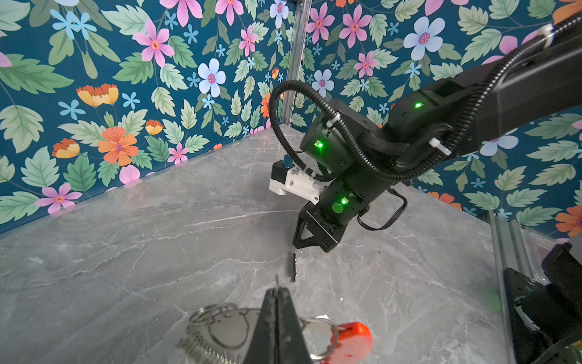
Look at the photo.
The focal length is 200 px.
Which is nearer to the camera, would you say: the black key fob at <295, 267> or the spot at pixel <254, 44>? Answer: The black key fob at <295, 267>
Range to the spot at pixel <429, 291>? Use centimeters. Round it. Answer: 37 centimeters
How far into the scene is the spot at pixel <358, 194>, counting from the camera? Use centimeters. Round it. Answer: 26 centimeters
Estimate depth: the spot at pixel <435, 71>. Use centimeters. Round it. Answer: 54 centimeters
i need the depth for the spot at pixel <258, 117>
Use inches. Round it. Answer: 30 inches
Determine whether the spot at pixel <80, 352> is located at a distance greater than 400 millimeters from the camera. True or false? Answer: False
